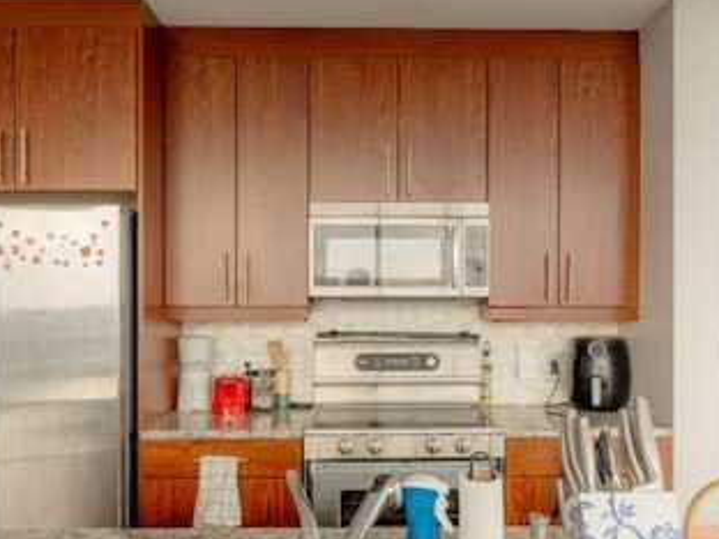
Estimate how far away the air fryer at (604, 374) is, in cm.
308.0
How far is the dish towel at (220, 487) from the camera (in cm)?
268.8
